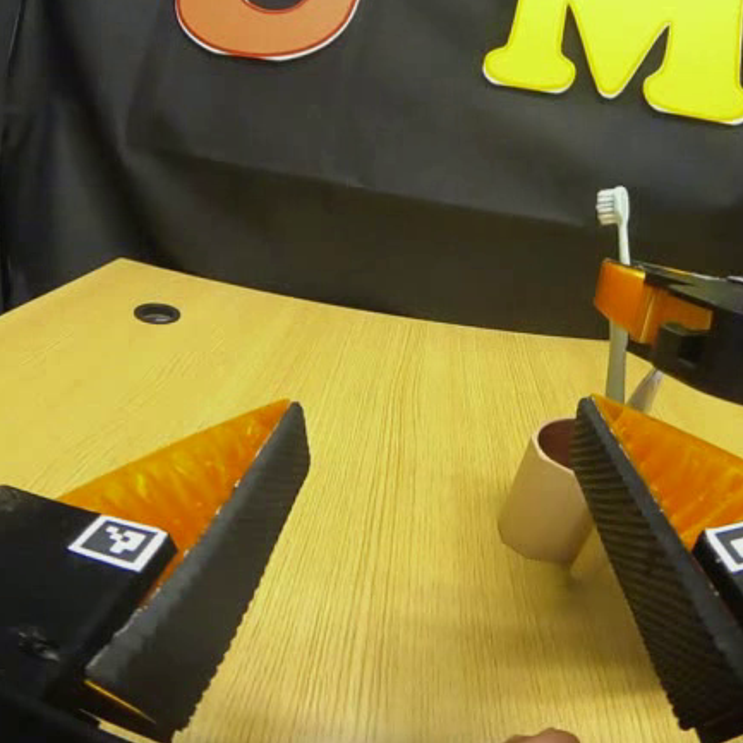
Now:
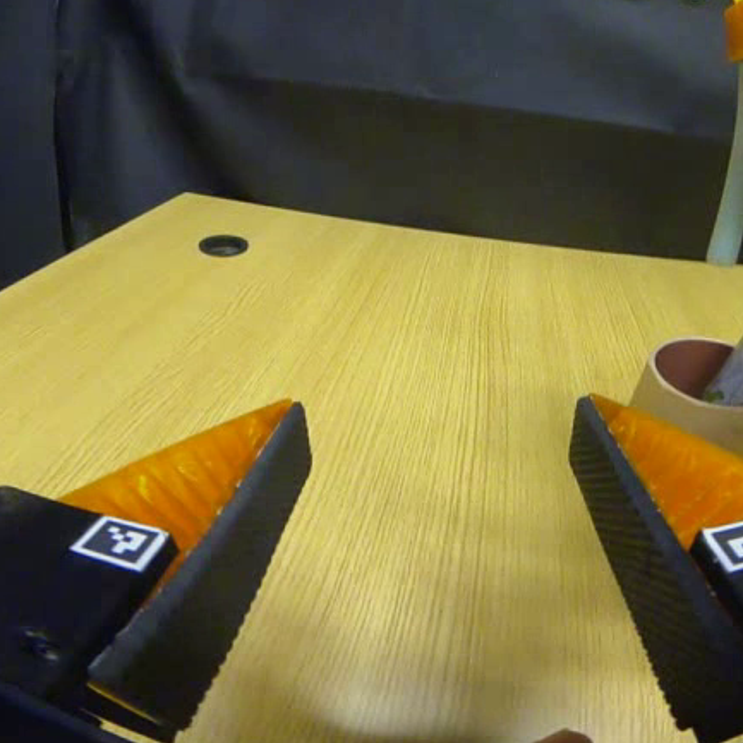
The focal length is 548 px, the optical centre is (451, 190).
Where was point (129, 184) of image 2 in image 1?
[68, 246]
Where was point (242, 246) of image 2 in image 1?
[174, 315]
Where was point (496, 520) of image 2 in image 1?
[403, 571]
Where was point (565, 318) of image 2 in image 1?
[472, 394]
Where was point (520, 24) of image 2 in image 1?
[443, 119]
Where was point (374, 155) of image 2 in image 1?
[300, 234]
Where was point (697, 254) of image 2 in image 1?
[600, 337]
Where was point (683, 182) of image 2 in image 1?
[581, 279]
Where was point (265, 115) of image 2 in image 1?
[199, 190]
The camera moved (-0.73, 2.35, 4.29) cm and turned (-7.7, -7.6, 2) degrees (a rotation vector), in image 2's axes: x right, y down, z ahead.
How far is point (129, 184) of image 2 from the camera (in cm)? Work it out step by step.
Same point in image 1: (68, 246)
Lens distortion: too large to triangulate
Depth by eye ≈ 64.5 cm
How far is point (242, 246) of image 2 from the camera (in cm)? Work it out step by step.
Same point in image 1: (174, 315)
Lens distortion: too large to triangulate
Depth by eye ≈ 51.5 cm
